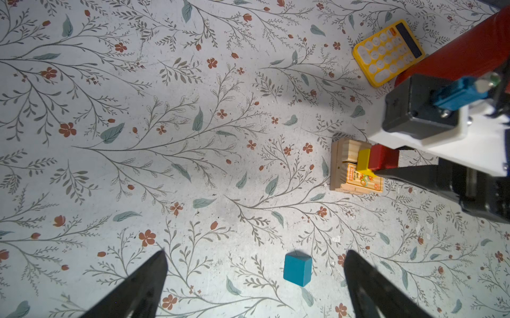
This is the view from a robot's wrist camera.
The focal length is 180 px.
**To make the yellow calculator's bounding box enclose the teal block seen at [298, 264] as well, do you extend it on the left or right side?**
Left

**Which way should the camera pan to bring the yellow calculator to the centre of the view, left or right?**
Right

